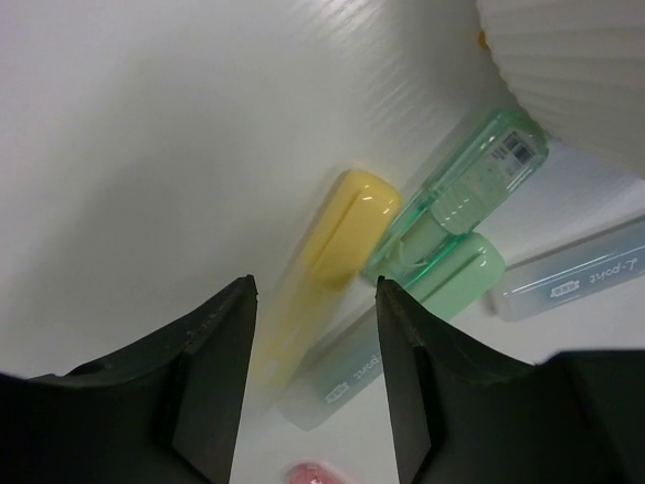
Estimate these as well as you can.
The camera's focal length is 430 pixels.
Question: Report the depth value at the yellow marker seen at <330, 246>. Report lengths in cm. No need to be exact. Leave out the unit.
Answer: 16

Question: Let me check the distance from the yellow marker seen at <330, 246> to pixel <276, 116>. Report lengths in cm. No need to be exact. Leave out the unit.
Answer: 5

Question: Measure pixel <399, 388> to pixel <90, 158>, straight line. Report lengths in cm. No need to be exact. Leave out the unit.
Answer: 13

Question: the depth at the green marker seen at <474, 180> in cm? No need to be exact. Leave out the unit.
Answer: 16

Question: What's the straight distance from pixel <92, 300> over to the green marker seen at <474, 180> in cm? No need to be exact. Leave out the unit.
Answer: 16

